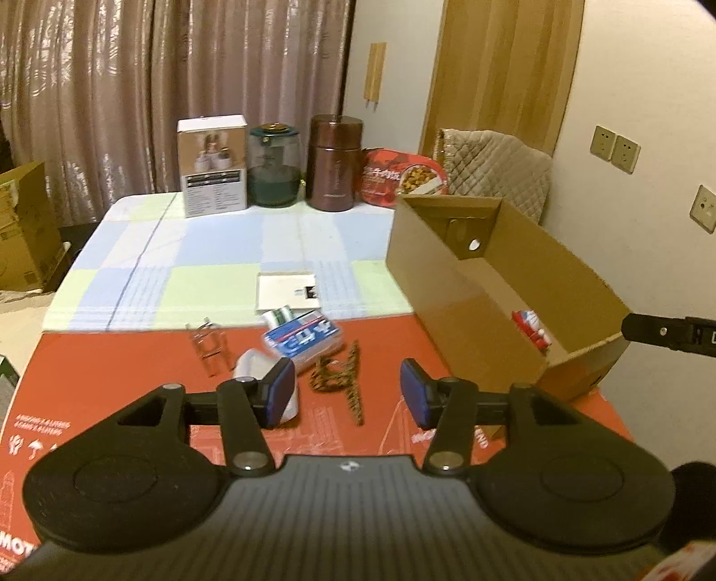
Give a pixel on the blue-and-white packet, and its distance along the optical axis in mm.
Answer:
[305, 342], 367 mm

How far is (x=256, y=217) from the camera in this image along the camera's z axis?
25.11 inches

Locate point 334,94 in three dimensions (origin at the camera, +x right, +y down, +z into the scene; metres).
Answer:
(-0.070, -0.861, 1.345)

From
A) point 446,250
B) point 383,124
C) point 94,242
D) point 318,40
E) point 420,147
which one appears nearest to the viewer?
point 446,250

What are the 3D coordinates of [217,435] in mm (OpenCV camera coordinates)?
(-130, 148, 289)

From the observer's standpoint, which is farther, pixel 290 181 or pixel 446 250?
pixel 290 181

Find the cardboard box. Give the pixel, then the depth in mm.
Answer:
(451,285), 365 mm

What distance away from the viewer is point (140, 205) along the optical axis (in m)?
0.630

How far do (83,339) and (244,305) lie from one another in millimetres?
240

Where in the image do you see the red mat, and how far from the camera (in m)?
[133,379], 0.318 m

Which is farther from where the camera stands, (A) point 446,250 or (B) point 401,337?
(B) point 401,337

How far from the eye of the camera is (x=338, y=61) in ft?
4.088

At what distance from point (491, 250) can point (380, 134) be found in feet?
2.040

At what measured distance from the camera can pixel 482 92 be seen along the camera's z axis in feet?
2.348

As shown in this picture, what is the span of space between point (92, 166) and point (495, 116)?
5.590ft

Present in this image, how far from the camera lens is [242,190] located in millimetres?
628

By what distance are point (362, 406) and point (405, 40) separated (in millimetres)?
938

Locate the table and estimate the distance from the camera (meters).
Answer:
[215,250], 0.533 meters

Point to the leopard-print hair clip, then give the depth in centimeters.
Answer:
(342, 379), 36.0 centimeters

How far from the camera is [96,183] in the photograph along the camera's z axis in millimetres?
1259

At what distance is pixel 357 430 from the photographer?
12.49 inches

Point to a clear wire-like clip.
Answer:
(207, 351)

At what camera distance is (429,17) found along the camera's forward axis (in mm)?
623
